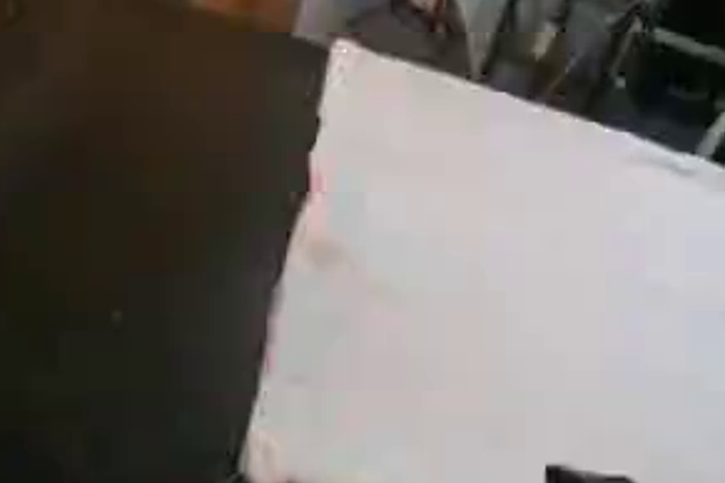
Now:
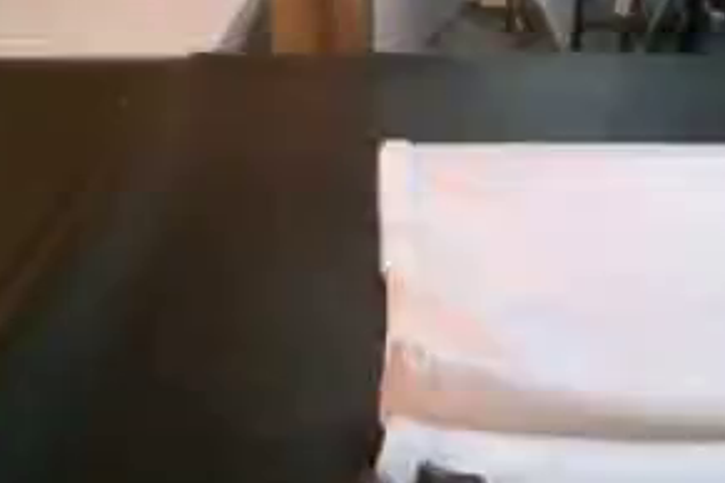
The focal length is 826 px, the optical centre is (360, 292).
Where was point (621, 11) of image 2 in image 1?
[537, 52]
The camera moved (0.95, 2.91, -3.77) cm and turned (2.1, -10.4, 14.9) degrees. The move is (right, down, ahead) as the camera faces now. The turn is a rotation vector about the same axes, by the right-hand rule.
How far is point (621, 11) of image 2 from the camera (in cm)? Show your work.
Match in image 1: (537, 52)
Lens distortion: small
Corrected for the turn = (537, 52) rotated by (-2.1, 10.4, -14.9) degrees = (629, 15)
Disparity in x = 629 − 621 = 8 px, too small to triangulate
Depth by eye ≈ 247.0 cm
